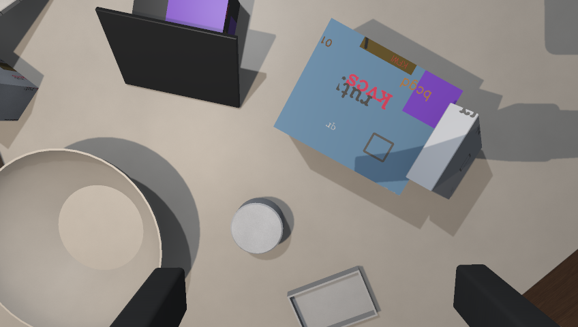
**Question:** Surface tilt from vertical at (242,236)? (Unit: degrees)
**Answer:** 90 degrees

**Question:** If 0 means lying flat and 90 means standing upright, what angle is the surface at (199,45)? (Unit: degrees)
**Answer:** 49 degrees

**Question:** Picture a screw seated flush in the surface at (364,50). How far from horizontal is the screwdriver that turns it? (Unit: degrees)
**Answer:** 90 degrees

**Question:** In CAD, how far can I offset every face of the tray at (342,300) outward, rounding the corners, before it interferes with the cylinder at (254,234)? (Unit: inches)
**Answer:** 2 in

